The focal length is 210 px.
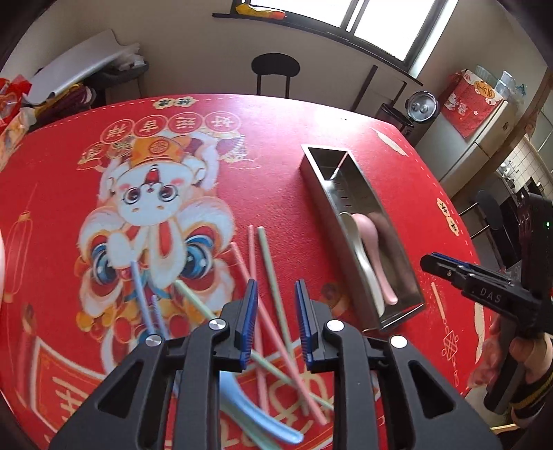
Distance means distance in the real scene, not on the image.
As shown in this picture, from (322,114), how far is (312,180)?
305mm

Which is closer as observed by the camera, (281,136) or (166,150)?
(166,150)

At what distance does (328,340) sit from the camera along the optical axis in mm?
72

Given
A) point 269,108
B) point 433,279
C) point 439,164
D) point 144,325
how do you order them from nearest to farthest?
point 144,325
point 433,279
point 269,108
point 439,164

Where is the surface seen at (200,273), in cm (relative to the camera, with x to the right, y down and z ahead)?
(-8.0, 4.7, 21.8)

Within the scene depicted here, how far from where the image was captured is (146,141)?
0.985ft

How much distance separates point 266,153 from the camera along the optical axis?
34.6 cm

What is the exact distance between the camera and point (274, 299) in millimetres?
220

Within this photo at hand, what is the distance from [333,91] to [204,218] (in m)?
1.387

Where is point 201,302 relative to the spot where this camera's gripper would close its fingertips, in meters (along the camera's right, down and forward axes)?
(-0.076, 0.040, 0.072)

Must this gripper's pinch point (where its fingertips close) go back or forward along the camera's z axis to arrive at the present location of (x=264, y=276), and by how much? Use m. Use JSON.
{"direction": "forward", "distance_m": 0.105}

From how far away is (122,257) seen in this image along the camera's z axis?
19.9cm

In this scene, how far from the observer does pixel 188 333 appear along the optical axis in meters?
0.182

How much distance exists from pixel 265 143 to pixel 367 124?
392 millimetres

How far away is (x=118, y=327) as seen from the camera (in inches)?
6.31

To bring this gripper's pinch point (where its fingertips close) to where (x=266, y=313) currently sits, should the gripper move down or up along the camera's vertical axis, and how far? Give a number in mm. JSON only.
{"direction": "down", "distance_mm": 51}

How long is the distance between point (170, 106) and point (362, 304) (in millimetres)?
512

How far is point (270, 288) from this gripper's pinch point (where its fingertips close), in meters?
0.103

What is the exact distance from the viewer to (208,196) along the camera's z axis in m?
0.272

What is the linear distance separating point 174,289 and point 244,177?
186mm

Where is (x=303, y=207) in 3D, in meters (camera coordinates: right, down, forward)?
(0.041, -0.032, 0.301)

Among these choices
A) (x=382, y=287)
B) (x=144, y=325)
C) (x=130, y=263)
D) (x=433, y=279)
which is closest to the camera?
(x=144, y=325)

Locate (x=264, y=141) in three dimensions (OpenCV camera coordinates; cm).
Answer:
(-1.9, -16.2, 36.4)

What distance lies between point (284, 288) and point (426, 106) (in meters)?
1.656

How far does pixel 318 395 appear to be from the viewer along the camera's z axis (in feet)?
0.573

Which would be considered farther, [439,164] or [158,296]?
[439,164]

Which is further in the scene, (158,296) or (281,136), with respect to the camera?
(281,136)
